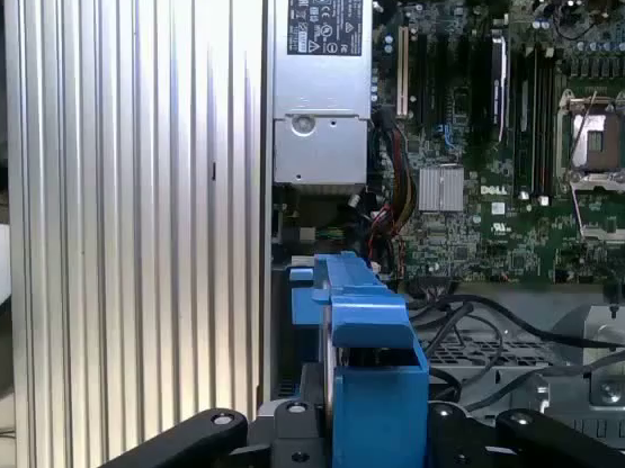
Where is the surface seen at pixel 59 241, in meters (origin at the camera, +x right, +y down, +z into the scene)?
(-0.267, 0.008, 0.470)

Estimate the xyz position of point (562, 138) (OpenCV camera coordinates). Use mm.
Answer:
(249, -95, 440)

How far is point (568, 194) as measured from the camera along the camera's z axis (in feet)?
1.458

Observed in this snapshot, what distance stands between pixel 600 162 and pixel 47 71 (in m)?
0.574

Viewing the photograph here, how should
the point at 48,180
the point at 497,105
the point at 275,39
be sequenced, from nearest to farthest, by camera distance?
the point at 275,39 → the point at 497,105 → the point at 48,180

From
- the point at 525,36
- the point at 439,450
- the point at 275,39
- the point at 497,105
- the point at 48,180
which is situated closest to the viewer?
the point at 439,450

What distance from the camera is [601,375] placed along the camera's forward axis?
366 mm

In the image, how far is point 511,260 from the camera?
44.7cm

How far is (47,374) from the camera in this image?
474mm

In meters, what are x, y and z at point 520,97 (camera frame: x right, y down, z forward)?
(0.203, -0.133, 0.432)

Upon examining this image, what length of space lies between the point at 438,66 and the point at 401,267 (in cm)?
20.1

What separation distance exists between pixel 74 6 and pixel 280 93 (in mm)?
317

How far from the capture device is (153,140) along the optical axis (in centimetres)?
47.0

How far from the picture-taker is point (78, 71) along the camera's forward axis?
470 mm

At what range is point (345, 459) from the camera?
99 mm

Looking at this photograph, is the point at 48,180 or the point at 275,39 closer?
the point at 275,39

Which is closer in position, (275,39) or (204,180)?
(275,39)

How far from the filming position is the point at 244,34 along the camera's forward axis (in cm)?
47.1

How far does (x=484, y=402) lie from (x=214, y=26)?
44.7cm

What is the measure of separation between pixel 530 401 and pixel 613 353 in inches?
3.69

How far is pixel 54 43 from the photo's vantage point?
46.9 cm

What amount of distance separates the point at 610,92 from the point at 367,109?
0.298 metres
